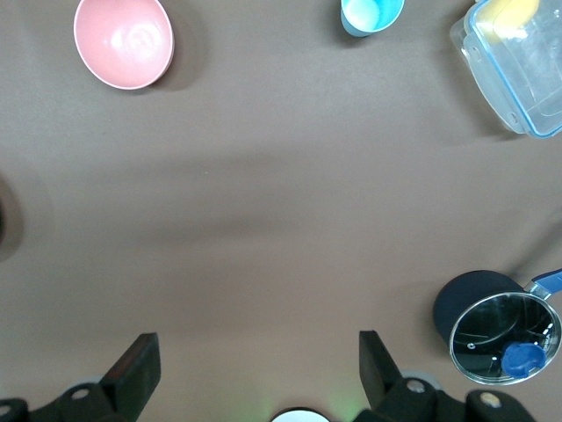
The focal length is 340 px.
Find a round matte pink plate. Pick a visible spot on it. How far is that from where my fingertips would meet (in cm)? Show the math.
Where the fingertips would meet: pixel (260, 336), depth ≈ 16.4 cm
Round matte pink plate: pixel (124, 37), depth ≈ 50.9 cm
Forward = object depth - fingertip depth = 50.9 - 16.4 = 34.5 cm
Right of the fingertips ≈ -22.9 cm
Down from the fingertips ≈ -32.4 cm
Straight-line distance = √(forward² + right² + down²) = √(34.5² + (-22.9)² + (-32.4)²) = 52.6 cm
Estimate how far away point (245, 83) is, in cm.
52.9
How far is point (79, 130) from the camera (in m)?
0.560
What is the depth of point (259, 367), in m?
0.671
